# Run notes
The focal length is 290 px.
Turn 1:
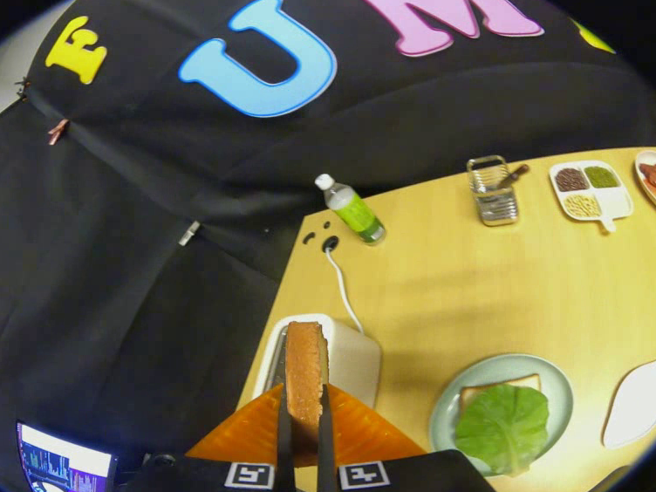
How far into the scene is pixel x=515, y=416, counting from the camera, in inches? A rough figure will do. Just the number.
9

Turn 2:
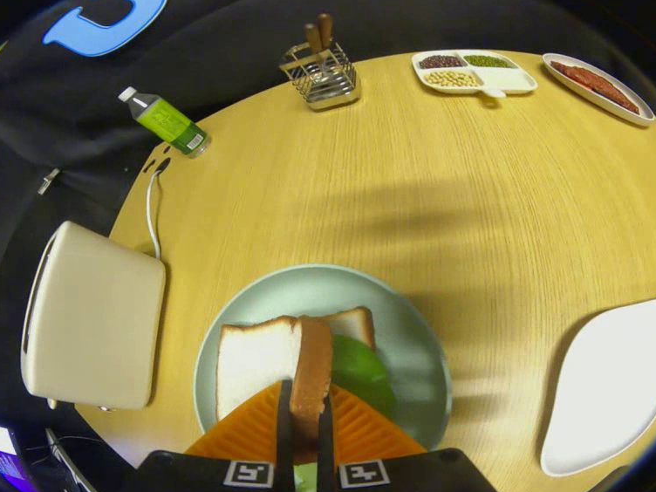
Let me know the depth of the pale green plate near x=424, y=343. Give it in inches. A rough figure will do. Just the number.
7

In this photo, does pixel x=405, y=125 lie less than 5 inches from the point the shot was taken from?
No

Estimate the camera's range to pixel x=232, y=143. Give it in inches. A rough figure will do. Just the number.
18

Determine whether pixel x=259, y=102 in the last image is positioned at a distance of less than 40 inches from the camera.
Yes

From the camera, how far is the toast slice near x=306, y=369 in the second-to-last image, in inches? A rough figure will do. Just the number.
5

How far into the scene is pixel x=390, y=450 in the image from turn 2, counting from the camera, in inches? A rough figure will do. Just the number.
3

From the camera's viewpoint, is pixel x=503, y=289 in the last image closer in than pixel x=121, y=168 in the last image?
Yes

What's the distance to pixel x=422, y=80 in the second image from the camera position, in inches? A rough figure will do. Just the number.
12

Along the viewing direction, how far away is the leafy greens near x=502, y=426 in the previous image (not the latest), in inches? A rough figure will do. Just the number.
9

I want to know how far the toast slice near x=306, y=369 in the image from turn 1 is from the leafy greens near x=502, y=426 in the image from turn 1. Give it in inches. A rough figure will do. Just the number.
13

